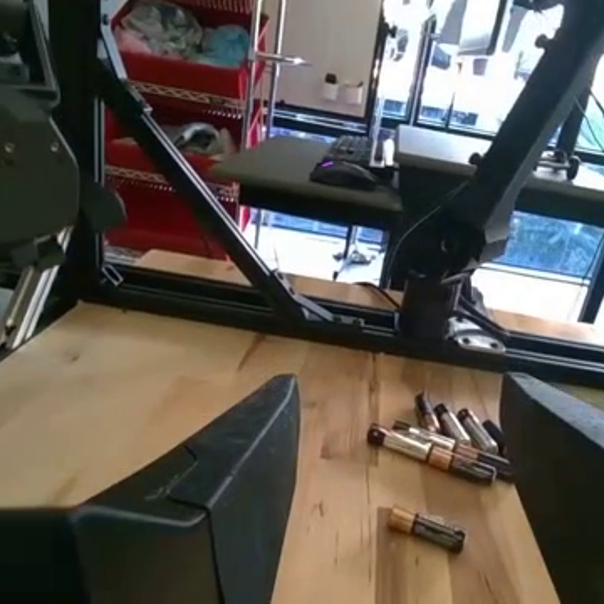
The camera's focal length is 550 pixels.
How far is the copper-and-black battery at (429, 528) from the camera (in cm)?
33.4
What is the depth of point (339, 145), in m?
1.209
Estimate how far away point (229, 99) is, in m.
2.003
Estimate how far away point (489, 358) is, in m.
0.564
